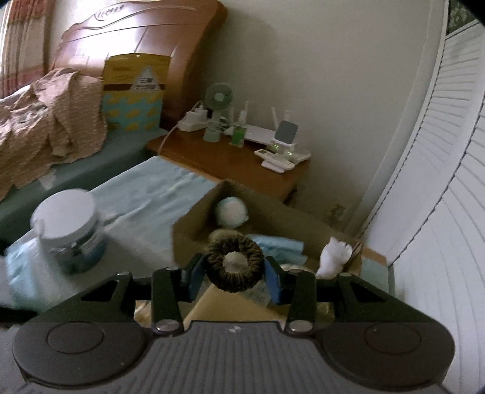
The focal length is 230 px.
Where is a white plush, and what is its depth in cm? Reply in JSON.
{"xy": [335, 258], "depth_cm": 26.8}
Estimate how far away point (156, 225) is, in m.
0.338
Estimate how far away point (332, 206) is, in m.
0.928
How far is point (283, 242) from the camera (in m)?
0.295
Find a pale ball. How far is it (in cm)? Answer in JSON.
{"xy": [232, 212], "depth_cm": 31.3}
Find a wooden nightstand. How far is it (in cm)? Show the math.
Position in the image: (230, 158)
Endpoints: (165, 141), (299, 181)
Apparent span = sqrt((299 - 165)^2 + (181 - 141)^2) = 140 px
Actual span ≈ 45.8 cm
Depth = focal length * actual span / apparent span = 230 * 45.8 / 140 = 75.2 cm
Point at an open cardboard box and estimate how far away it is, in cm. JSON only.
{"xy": [194, 224], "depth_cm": 29.4}
